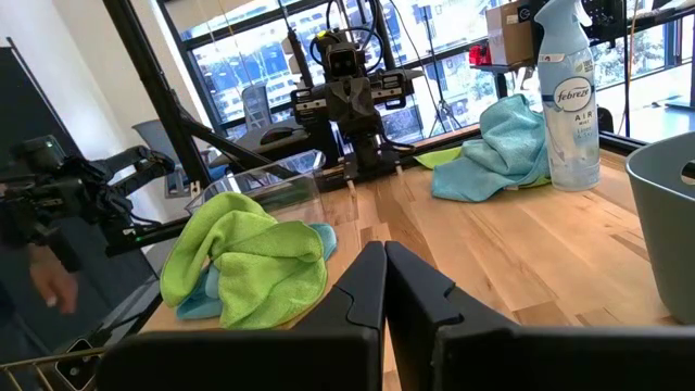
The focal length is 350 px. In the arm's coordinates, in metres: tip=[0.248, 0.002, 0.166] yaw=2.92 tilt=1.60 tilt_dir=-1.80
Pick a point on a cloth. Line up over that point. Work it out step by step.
Cloth: pixel (264, 251)
Going straight down, the gripper lands: below the picture
Error right in the picture ≈ -0.163 m
Error up in the picture ≈ 0.301 m
Picture right, in the arm's axes = (cos(yaw), sin(yaw)) = (cos(2.92), sin(2.92)) = (-0.976, 0.220)
Picture up, in the arm's axes = (-sin(yaw), cos(yaw)) = (-0.220, -0.976)
Move = error right · picture right + error up · picture up = -0.163 · (-0.976, 0.220) + 0.301 · (-0.220, -0.976) = (0.093, -0.330) m
Goal = tip + move = (0.248, 0.002) + (0.093, -0.330) = (0.341, -0.328) m
Distance to move = √(0.093² + (-0.330)²) = 0.343 m
Lined up to begin with (within 0.02 m)? 0.343 ≥ 0.02, so no
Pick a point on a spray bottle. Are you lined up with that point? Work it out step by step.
Spray bottle: pixel (566, 60)
Going straight down, the gripper lands: below the picture
Error right in the picture ≈ 0.248 m
Error up in the picture ≈ 0.340 m
Picture right, in the arm's axes = (cos(yaw), sin(yaw)) = (cos(2.92), sin(2.92)) = (-0.976, 0.220)
Picture up, in the arm's axes = (-sin(yaw), cos(yaw)) = (-0.220, -0.976)
Move = error right · picture right + error up · picture up = 0.248 · (-0.976, 0.220) + 0.340 · (-0.220, -0.976) = (-0.317, -0.277) m
Goal = tip + move = (0.248, 0.002) + (-0.317, -0.277) = (-0.069, -0.275) m
Distance to move = √((-0.317)² + (-0.277)²) = 0.421 m
Lined up (within 0.02 m)? 0.421 ≥ 0.02, so no
